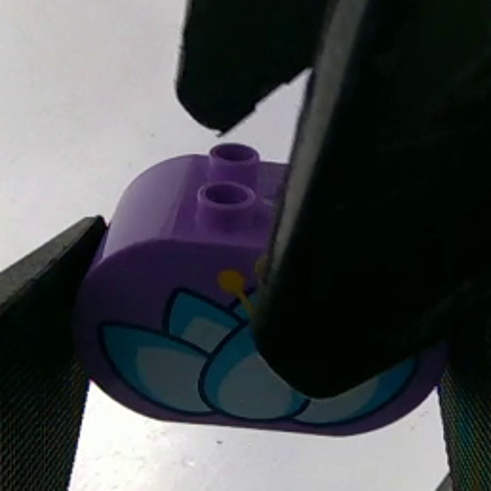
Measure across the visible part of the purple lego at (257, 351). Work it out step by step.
Physical size ≈ 5.6 cm
Edge pixels: (121, 197), (333, 437)
Size in pixels = sqrt((333 - 121)^2 + (437 - 197)^2) = 320 px
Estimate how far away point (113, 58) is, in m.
0.349
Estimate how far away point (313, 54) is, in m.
0.135
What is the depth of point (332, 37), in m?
0.061
